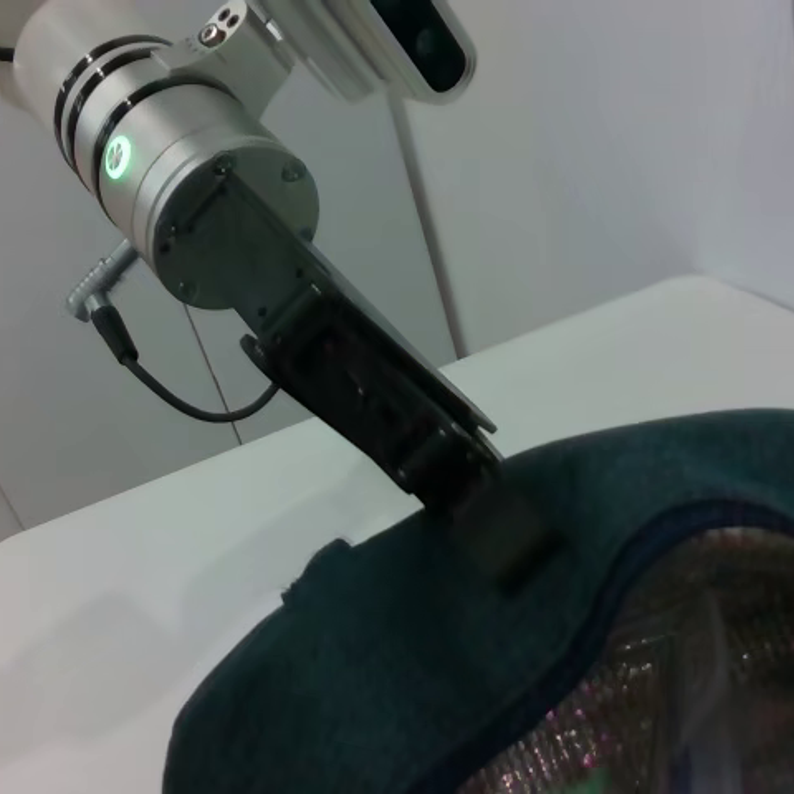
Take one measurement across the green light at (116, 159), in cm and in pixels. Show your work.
Real size ≈ 1.4 cm
Opposite edges: (114, 179), (120, 136)
Size in pixels = sqrt((120 - 114)^2 + (179 - 136)^2) = 43 px
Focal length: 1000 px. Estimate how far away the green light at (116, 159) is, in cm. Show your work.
Distance = focal length * real size / size in pixels = 1000 * 1.4 / 43 = 32.6 cm
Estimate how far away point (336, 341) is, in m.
0.28
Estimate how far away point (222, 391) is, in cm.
140.2
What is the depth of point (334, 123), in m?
1.23
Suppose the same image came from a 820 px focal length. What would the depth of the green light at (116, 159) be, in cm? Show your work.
Distance = focal length * real size / size in pixels = 820 * 1.4 / 43 = 26.7 cm
